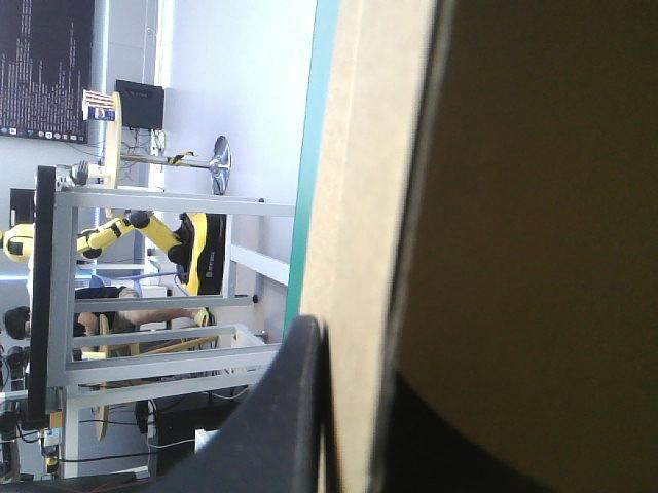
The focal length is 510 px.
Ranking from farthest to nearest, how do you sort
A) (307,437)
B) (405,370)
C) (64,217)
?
(64,217) > (405,370) > (307,437)

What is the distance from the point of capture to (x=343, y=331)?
9.7 cm

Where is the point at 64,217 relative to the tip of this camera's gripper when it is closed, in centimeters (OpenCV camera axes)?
(-57.2, -4.0, 100.3)

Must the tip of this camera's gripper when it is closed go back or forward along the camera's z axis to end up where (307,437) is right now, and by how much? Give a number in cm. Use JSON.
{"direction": "back", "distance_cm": 4.8}

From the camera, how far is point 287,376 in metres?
0.089

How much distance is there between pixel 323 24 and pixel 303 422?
45.6 cm

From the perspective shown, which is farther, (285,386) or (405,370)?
(405,370)

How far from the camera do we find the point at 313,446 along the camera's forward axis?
0.072 meters

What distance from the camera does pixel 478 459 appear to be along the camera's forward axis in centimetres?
6.4

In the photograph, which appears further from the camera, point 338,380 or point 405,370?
point 405,370

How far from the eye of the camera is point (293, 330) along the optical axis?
4.29 inches

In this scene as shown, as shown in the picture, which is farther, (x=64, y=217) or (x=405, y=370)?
(x=64, y=217)

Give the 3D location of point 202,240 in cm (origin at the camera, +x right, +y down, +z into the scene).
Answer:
(-52.8, 8.5, 218.7)

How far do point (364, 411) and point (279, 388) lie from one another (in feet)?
0.051

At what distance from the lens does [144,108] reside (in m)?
3.716

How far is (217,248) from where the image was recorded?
7.294 ft

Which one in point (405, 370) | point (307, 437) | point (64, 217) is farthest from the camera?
point (64, 217)

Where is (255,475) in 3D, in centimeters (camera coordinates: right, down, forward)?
(-0.8, 3.0, 6.1)

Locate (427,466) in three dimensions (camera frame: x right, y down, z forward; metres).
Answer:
(0.012, 0.030, 0.062)

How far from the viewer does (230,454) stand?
6.7cm

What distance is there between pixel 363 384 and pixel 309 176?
0.423 meters

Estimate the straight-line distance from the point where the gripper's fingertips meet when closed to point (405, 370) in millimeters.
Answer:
19

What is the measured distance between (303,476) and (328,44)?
0.446m

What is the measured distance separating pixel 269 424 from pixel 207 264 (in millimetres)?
2204

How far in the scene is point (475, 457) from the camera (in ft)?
0.211
